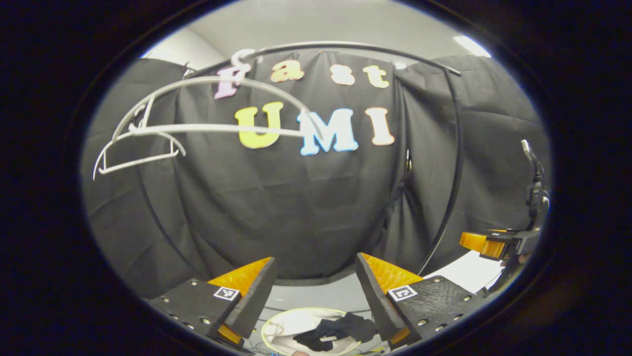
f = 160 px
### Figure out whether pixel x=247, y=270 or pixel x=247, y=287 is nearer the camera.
pixel x=247, y=287

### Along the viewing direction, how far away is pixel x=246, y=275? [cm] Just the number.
9.0

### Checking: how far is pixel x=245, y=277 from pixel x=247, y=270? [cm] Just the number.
1.3

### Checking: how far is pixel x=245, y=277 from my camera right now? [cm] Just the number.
8.6

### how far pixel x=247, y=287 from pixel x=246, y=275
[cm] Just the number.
1.8

